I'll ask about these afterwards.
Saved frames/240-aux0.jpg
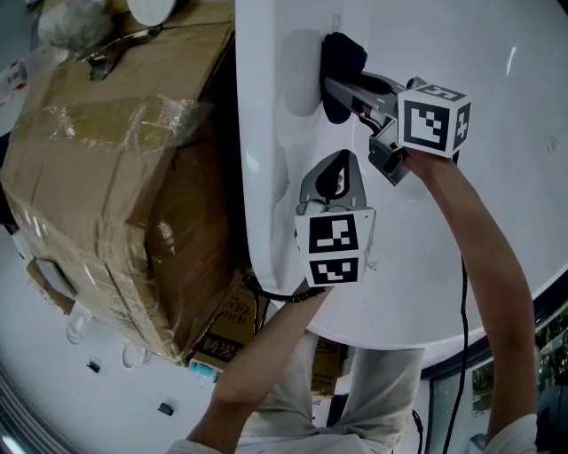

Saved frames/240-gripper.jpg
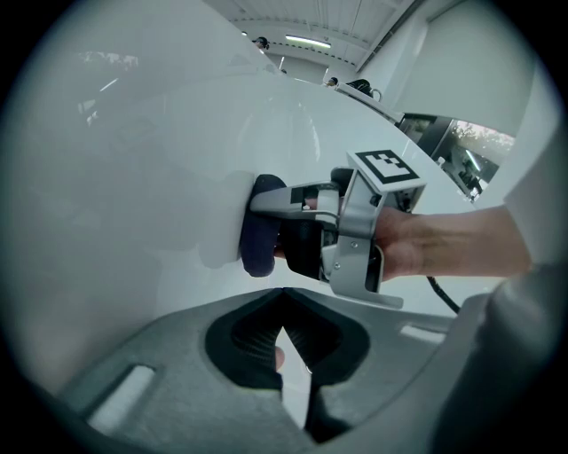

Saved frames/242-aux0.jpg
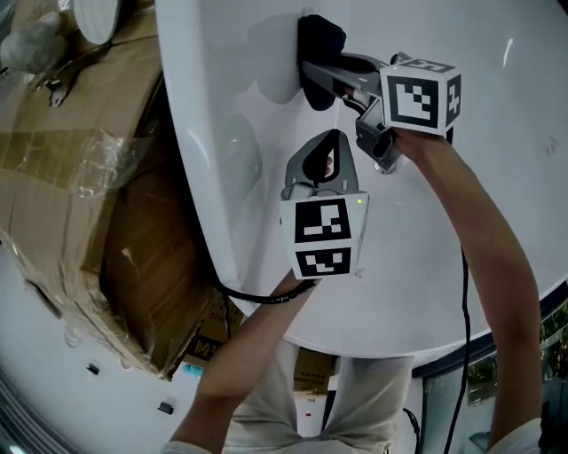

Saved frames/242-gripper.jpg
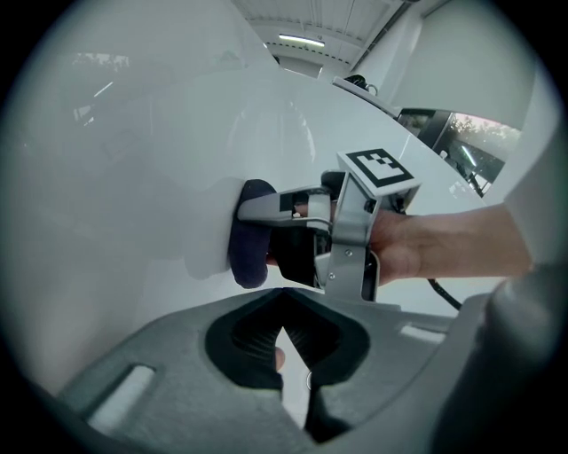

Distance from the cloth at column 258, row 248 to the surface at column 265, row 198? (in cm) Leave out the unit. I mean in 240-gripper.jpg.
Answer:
6.1
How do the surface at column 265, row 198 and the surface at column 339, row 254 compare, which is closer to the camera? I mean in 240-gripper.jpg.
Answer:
surface at column 339, row 254
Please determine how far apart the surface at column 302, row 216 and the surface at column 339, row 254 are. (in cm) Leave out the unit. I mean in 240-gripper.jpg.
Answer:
5.4
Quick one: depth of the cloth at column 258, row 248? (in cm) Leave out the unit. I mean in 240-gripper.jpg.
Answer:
16.1
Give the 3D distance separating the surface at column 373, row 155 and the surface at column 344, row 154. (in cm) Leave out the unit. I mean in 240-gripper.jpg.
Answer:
62.3
